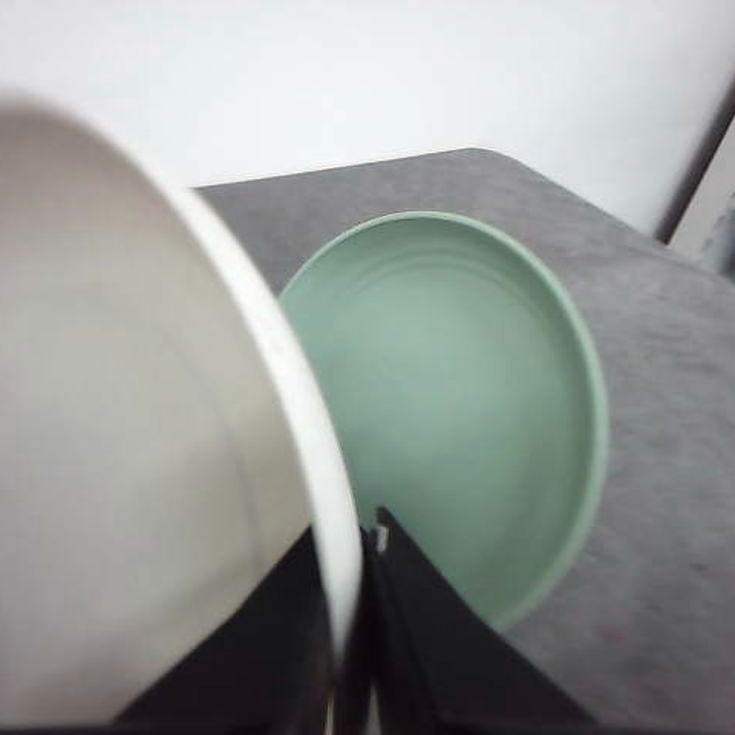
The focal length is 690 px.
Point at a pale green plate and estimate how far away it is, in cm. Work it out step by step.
Position in the image: (450, 351)
Edges: (397, 214), (539, 601)
Size in pixels = sqrt((539 - 397)**2 + (601 - 214)**2) = 412 px
Actual size ~ 18.2 cm
Depth = focal length * actual size / size in pixels = 690 * 18.2 / 412 = 30.5 cm
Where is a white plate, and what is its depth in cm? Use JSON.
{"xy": [91, 435], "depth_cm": 17.2}
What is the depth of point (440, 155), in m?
0.877
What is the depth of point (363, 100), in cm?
74.9
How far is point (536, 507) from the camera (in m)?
0.296
